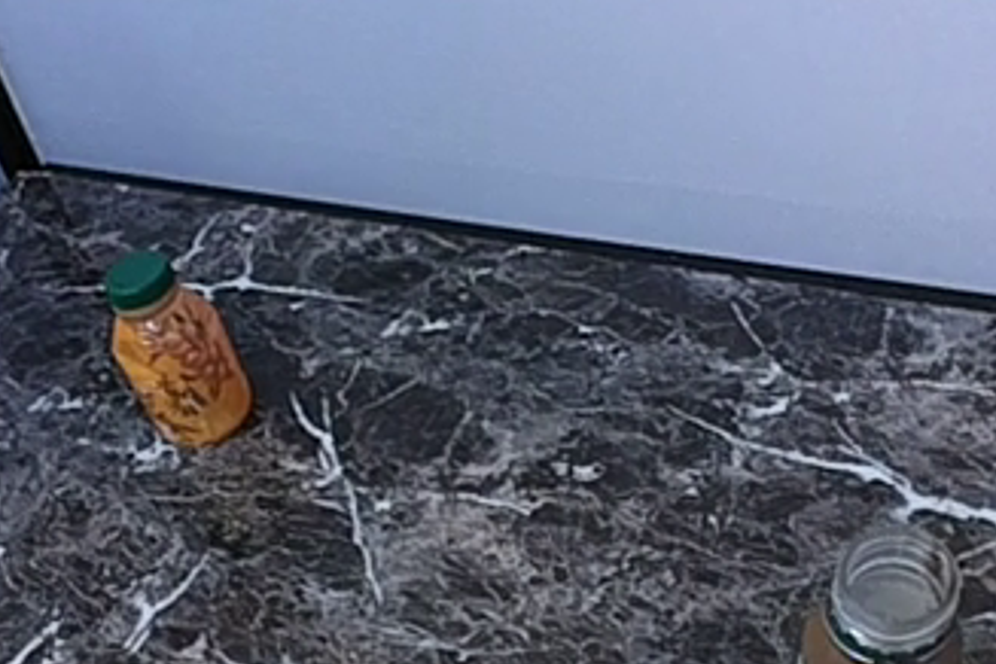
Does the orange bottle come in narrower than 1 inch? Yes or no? No
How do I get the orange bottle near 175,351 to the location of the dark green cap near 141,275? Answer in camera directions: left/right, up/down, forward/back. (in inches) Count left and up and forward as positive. [+0.7, +1.7, -0.2]
